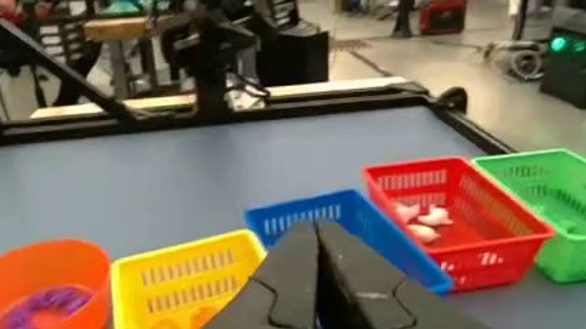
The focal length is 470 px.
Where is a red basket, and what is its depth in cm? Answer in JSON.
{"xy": [484, 251], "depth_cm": 35.5}
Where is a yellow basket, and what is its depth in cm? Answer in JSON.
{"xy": [175, 283], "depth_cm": 37.0}
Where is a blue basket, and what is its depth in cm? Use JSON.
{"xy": [341, 206], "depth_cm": 43.6}
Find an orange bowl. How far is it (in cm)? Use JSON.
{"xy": [45, 265], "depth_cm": 40.8}
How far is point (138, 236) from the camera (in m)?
0.49
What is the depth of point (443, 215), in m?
0.47
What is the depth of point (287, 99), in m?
0.86
